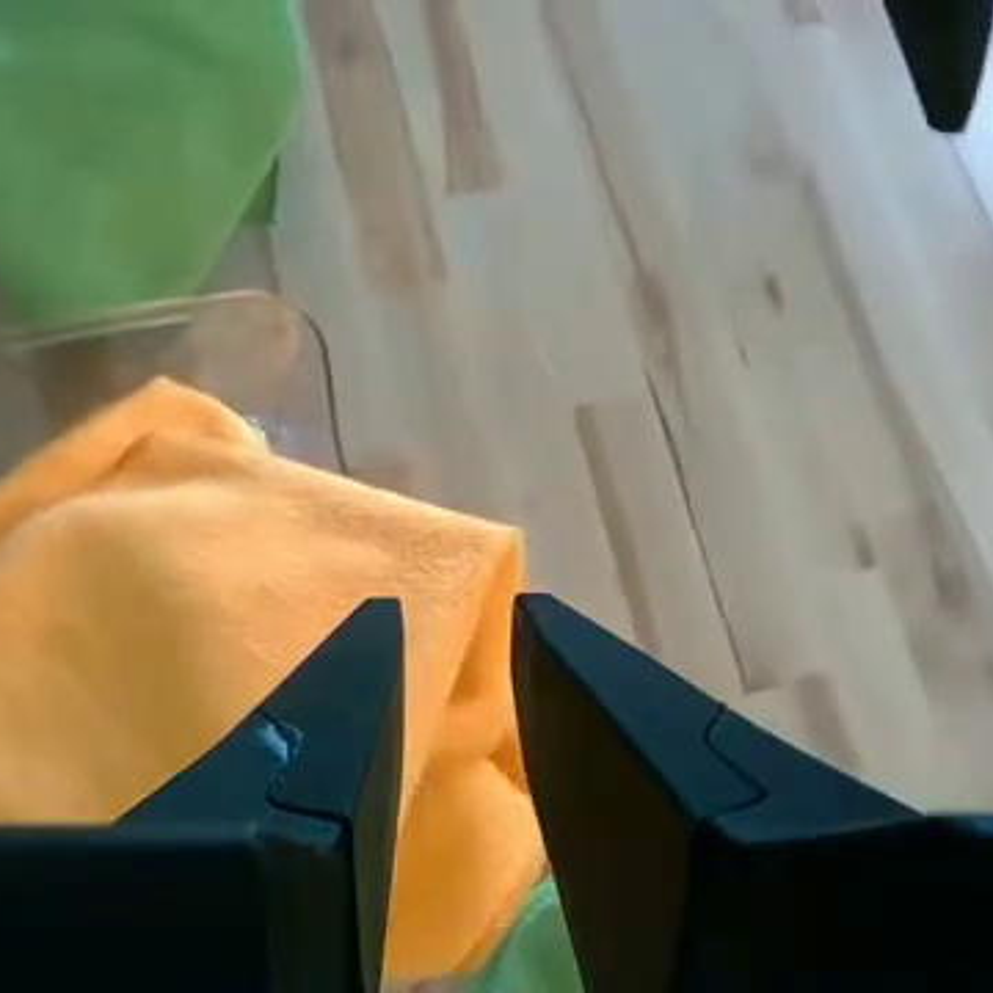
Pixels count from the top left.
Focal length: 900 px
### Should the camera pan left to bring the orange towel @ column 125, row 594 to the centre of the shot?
yes

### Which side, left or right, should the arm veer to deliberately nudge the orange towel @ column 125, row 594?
left

